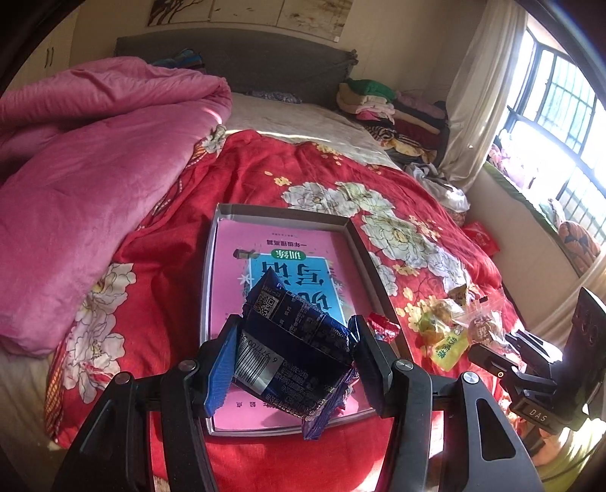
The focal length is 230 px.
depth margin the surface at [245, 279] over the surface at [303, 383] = 7.6 inches
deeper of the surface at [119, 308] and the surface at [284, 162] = the surface at [284, 162]
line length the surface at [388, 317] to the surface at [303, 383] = 8.8 inches
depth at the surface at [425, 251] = 16.9 inches
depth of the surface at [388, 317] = 11.1 inches
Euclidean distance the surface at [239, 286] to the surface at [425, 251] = 14.5 inches
